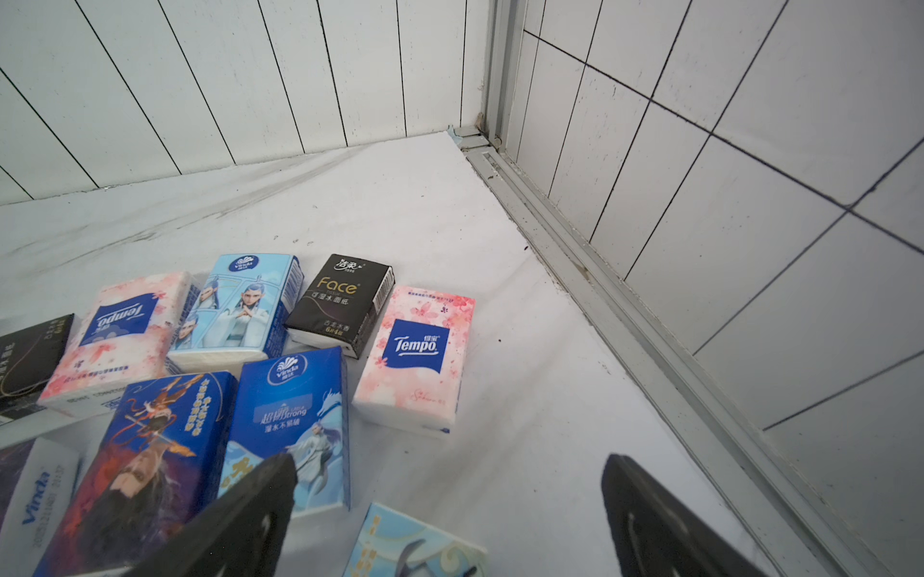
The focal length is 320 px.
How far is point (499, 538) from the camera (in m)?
0.146
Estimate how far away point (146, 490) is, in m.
0.131
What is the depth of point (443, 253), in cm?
26.5
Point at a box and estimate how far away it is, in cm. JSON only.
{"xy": [290, 415], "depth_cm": 15.1}
